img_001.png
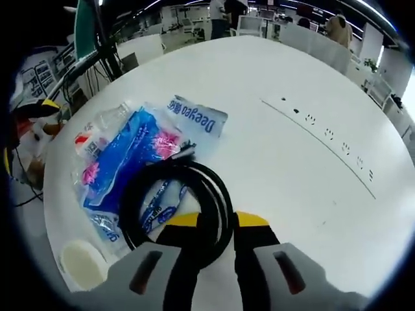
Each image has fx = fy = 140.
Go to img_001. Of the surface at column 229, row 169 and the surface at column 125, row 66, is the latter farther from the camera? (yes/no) yes
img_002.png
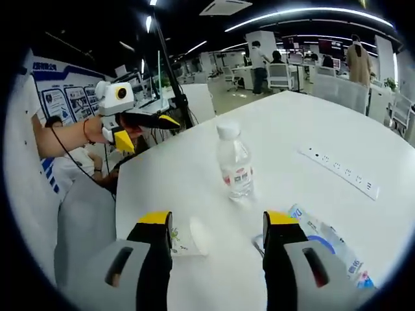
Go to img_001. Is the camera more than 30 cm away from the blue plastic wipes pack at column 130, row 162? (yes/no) no
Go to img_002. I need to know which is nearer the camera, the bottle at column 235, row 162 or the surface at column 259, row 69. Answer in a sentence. From the camera's viewpoint, the closer of the bottle at column 235, row 162 and the surface at column 259, row 69 is the bottle at column 235, row 162.
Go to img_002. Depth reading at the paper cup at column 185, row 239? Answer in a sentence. In camera coordinates, the paper cup at column 185, row 239 has a depth of 17.6 cm.
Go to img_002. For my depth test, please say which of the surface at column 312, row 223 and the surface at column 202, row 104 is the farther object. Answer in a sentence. When the surface at column 312, row 223 and the surface at column 202, row 104 are compared by camera distance, the farther is the surface at column 202, row 104.
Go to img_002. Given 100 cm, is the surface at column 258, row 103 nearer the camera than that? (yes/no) yes
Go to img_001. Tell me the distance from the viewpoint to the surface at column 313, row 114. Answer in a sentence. The estimated depth of the surface at column 313, row 114 from the camera is 19.5 cm.
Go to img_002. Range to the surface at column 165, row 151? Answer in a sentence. The surface at column 165, row 151 lies at roughly 53.1 cm from the camera.
